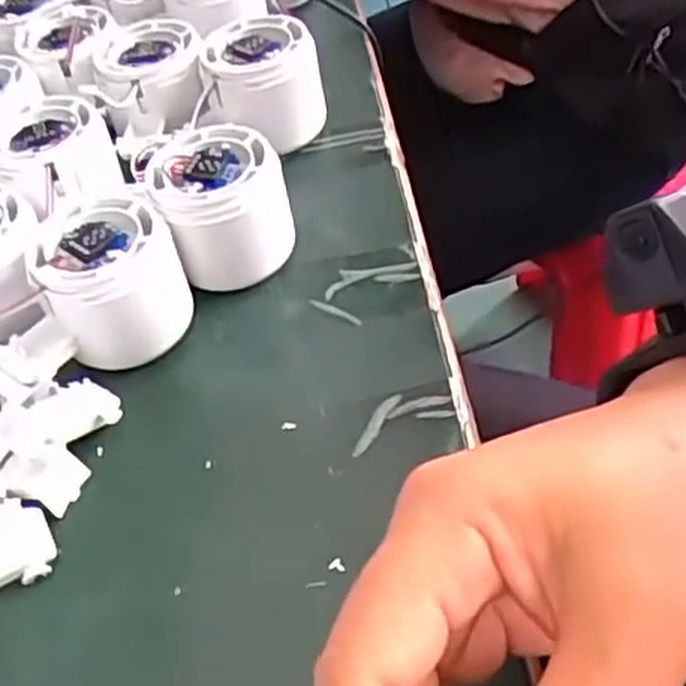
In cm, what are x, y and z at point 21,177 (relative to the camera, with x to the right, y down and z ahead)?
(-14.4, -7.4, 38.6)

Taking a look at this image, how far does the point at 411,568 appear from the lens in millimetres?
178

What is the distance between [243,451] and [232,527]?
3.3 cm

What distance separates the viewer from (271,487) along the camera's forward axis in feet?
1.023

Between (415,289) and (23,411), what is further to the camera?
(415,289)

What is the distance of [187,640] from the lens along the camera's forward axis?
27.7 centimetres

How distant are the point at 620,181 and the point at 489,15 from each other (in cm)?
17.4

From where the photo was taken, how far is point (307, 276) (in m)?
0.386

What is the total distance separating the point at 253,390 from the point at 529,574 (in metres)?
0.179

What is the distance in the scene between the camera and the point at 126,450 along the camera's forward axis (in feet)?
1.080

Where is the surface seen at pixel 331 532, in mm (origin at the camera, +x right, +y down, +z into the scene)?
(-4, 64, 293)

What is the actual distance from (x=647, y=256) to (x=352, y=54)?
0.289 metres

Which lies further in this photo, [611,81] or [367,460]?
[611,81]

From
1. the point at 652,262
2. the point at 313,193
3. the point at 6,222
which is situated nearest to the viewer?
the point at 652,262

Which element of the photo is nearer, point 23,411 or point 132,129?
point 23,411

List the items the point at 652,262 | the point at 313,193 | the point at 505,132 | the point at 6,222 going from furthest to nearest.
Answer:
1. the point at 505,132
2. the point at 313,193
3. the point at 6,222
4. the point at 652,262

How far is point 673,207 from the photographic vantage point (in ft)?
0.747

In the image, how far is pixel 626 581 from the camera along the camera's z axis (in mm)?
173

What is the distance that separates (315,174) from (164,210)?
0.350 ft

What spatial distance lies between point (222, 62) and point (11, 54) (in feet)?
0.400

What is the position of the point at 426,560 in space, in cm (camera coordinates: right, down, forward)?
(1.7, 4.5, 17.9)

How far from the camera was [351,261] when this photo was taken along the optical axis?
15.39 inches

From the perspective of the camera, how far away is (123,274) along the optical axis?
0.330 metres
